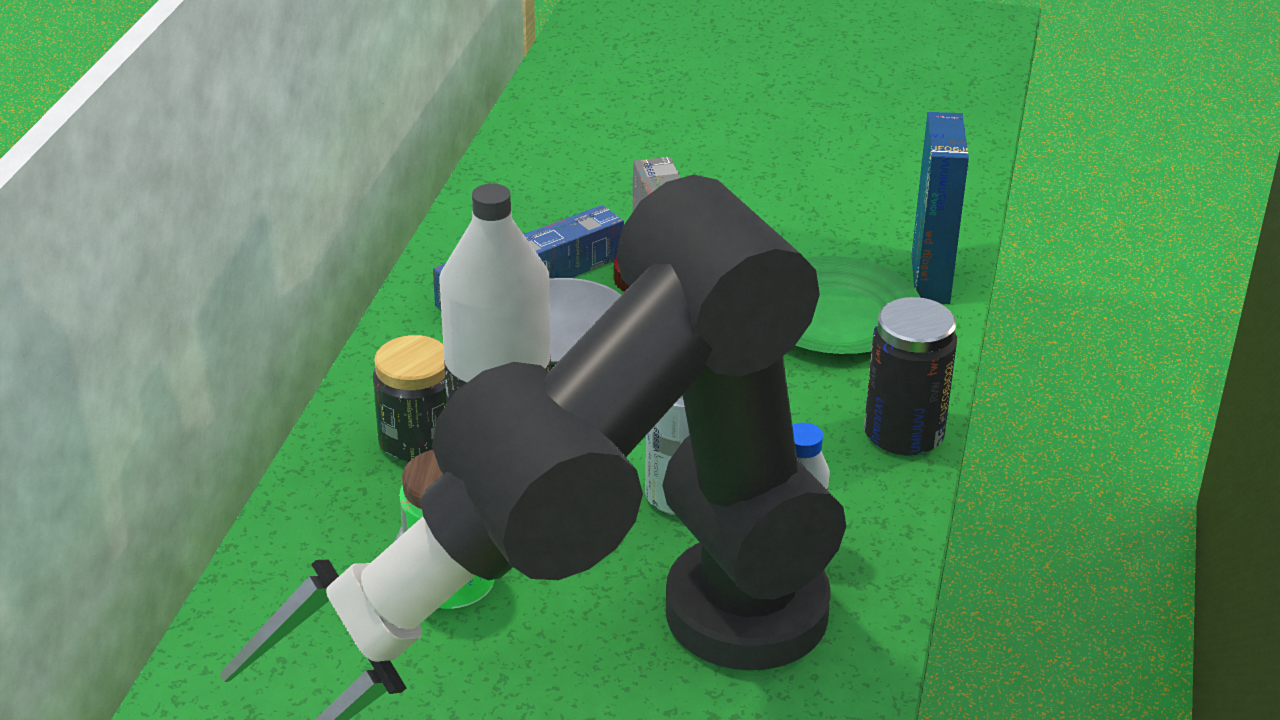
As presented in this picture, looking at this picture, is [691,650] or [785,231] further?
[785,231]

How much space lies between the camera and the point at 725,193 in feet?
4.540

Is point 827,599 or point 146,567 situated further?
point 146,567

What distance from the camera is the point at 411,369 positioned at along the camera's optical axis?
170.7cm

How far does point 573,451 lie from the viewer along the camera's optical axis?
123.8cm

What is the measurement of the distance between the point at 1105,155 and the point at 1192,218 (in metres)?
0.249

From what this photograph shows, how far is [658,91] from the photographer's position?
7.590 ft

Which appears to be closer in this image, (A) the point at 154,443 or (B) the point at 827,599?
(B) the point at 827,599

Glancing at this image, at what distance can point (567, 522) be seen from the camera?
4.138 ft

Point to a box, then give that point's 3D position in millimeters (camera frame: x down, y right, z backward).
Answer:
(939, 205), at (-149, 289, -1897)

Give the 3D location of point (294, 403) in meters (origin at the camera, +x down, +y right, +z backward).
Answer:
(0.046, -0.362, -2.060)

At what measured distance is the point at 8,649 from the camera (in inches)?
60.08

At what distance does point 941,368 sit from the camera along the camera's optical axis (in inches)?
67.47

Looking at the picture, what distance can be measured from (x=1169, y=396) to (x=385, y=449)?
1.728 m

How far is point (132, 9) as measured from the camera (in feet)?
13.669

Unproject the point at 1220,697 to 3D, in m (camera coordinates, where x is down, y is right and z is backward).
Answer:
(0.396, 0.681, -2.309)

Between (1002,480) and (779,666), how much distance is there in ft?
4.789

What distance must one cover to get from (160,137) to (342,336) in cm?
55.1
